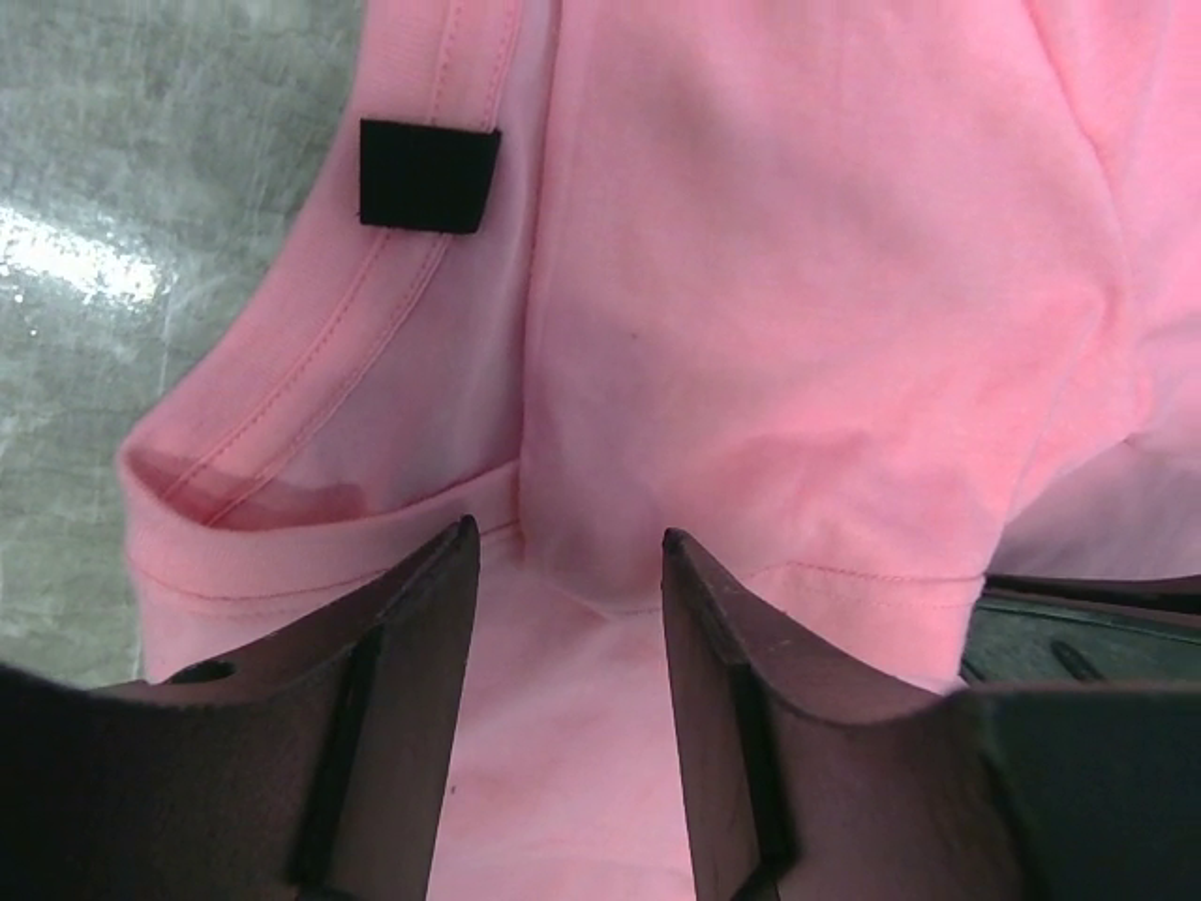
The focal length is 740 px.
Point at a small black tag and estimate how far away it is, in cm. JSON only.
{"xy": [428, 177], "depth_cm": 11.4}
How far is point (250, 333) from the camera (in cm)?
12.3
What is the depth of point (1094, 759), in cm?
3.1
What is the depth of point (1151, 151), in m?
0.166
